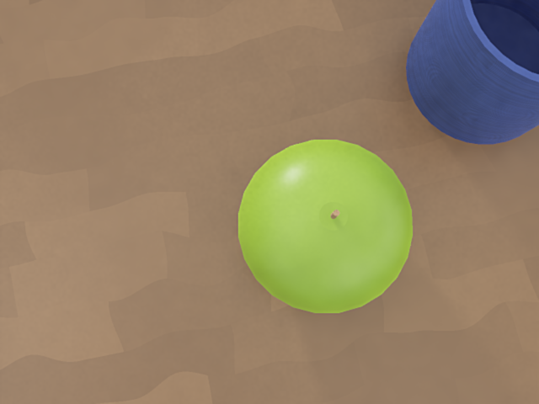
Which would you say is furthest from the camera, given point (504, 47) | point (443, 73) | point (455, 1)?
point (504, 47)

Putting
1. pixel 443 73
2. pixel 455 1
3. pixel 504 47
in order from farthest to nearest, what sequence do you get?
pixel 504 47 > pixel 443 73 > pixel 455 1

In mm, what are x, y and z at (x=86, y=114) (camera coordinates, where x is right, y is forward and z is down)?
(-103, 307, -49)

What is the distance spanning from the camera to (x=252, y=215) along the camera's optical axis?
9.35 inches

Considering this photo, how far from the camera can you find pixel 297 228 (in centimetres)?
22.4

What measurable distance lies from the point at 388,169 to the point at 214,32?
0.138 meters

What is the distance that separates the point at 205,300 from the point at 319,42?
0.520 ft

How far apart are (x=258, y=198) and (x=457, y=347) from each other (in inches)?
5.51

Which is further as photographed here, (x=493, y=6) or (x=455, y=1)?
(x=493, y=6)

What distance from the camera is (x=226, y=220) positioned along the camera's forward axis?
11.75 inches

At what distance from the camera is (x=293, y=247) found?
22.5cm

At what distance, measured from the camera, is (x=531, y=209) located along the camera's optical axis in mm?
300

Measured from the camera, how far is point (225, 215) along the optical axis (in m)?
0.299

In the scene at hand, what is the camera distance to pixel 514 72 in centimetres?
21.8

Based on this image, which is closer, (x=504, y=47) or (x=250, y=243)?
(x=250, y=243)

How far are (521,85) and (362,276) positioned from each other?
0.102 meters

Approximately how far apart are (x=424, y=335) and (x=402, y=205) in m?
0.091

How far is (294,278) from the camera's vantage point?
229 millimetres

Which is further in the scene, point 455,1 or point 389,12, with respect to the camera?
point 389,12

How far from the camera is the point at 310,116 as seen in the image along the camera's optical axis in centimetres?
30.7

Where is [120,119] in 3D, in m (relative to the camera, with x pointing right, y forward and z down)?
(-0.084, 0.307, -0.047)

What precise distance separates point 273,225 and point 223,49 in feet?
0.432

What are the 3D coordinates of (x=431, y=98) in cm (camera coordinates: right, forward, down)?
(8.5, 28.6, -5.4)
